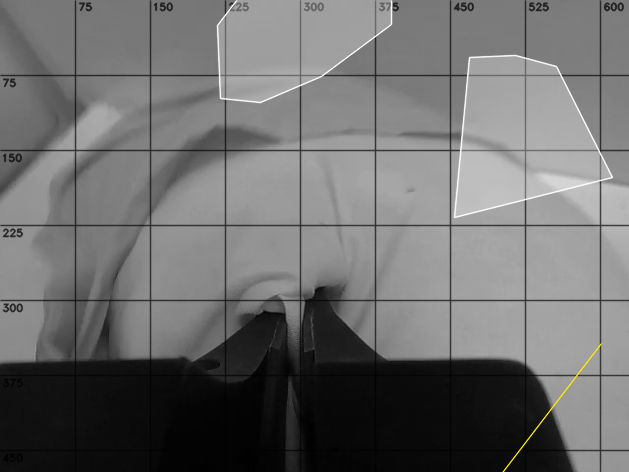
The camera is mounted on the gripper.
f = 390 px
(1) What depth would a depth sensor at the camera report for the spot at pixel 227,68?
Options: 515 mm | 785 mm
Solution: 515 mm
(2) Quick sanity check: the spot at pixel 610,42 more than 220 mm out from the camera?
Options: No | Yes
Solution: Yes
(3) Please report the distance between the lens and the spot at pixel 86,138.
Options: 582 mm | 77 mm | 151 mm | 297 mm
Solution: 582 mm
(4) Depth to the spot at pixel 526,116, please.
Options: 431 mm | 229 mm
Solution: 431 mm
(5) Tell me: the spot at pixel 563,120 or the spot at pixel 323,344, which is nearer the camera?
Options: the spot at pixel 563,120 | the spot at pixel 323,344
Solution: the spot at pixel 323,344
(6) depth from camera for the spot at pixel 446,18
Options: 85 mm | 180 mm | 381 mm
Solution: 381 mm
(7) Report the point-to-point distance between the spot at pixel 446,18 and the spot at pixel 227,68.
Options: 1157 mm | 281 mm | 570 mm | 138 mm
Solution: 281 mm
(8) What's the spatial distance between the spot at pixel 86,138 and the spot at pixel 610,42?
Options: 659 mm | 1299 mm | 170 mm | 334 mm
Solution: 659 mm
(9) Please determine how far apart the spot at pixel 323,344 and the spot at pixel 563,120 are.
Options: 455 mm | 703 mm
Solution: 455 mm
